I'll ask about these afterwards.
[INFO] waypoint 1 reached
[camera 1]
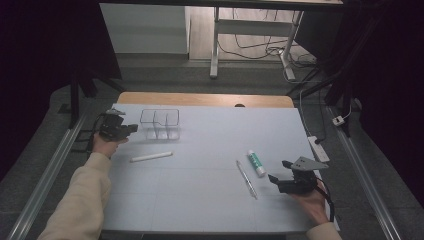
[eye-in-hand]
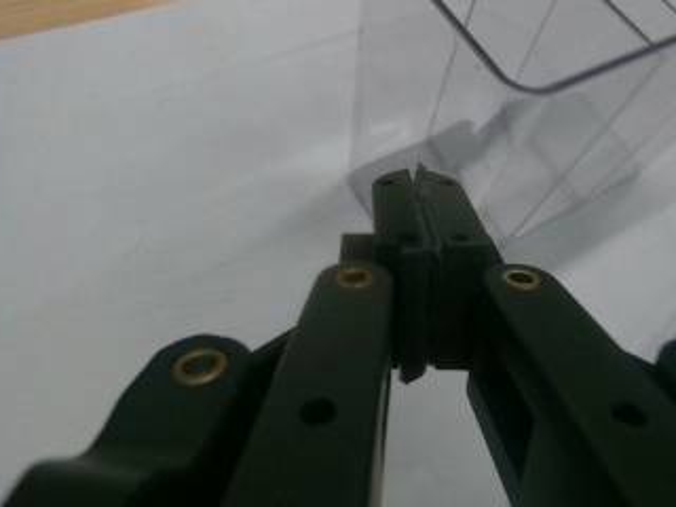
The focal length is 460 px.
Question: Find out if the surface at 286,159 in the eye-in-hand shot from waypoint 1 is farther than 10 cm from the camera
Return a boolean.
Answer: true

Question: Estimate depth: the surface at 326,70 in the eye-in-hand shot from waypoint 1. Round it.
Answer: 22 cm

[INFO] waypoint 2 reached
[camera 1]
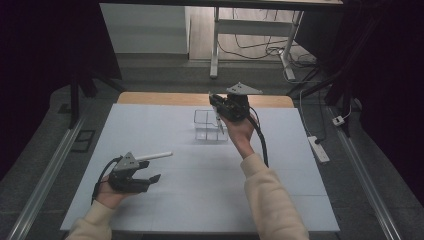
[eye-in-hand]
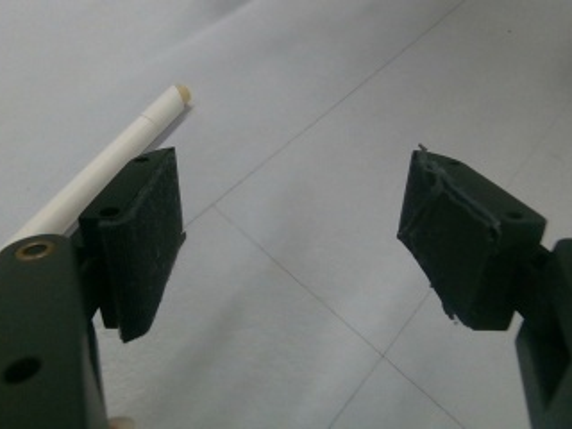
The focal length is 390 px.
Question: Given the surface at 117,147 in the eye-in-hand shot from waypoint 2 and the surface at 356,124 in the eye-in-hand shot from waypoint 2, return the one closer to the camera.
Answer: the surface at 117,147 in the eye-in-hand shot from waypoint 2

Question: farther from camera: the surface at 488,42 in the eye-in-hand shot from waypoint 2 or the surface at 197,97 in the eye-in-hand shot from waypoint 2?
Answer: the surface at 488,42 in the eye-in-hand shot from waypoint 2

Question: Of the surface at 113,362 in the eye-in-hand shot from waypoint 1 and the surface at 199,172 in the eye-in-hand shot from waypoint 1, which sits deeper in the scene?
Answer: the surface at 199,172 in the eye-in-hand shot from waypoint 1

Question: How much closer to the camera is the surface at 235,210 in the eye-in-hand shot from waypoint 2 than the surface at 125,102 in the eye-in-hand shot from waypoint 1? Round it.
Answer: 3 cm

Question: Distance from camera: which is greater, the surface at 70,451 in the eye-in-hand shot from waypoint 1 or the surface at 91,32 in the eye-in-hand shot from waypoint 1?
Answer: the surface at 91,32 in the eye-in-hand shot from waypoint 1

